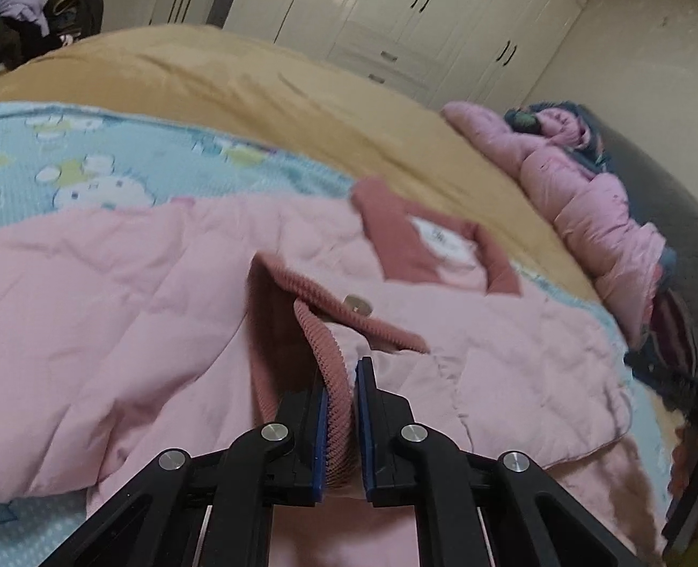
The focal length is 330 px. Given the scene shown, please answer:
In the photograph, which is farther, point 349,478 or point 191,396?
point 191,396

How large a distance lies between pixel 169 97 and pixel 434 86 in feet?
7.747

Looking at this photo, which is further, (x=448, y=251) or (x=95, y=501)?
(x=448, y=251)

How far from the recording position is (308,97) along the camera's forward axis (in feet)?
2.165

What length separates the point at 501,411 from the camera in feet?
0.578

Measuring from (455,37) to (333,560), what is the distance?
275.0 centimetres

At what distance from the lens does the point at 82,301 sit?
0.122m

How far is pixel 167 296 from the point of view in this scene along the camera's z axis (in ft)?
0.519

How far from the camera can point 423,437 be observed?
0.240 feet

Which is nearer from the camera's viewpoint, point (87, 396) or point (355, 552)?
point (87, 396)

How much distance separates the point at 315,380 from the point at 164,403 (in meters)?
0.075

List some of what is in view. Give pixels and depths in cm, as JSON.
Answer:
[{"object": "pink jacket", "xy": [129, 292], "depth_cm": 14.5}]

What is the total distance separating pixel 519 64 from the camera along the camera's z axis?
78.27 inches

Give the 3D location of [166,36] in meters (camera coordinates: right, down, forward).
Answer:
(-0.550, -0.760, 0.681)

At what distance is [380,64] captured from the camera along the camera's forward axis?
6.654ft

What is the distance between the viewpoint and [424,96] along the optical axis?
87.68 inches

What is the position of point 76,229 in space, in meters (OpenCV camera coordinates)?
(-0.162, -0.034, 0.146)

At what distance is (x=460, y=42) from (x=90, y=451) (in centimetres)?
276.9
